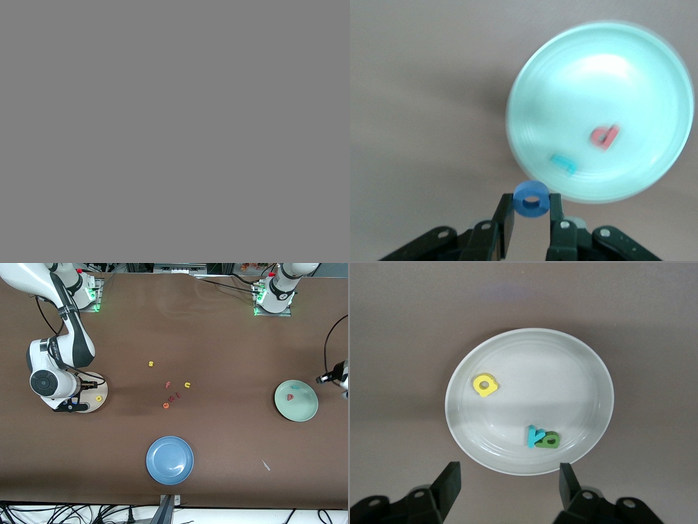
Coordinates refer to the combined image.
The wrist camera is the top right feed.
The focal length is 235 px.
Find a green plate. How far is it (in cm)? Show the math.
Position in the image: (592, 73)
Edges: (525, 64), (675, 158)
Span in pixels = √((675 - 525)² + (158 - 64)²) = 177 px
Actual span ≈ 19.4 cm
Distance = focal length × actual span / span in pixels = 235 × 19.4 / 177 = 25.8 cm
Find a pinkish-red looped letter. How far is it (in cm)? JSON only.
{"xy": [605, 137], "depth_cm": 27.3}
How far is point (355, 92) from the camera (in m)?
0.269
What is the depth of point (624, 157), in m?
0.280
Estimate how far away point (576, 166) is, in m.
0.285
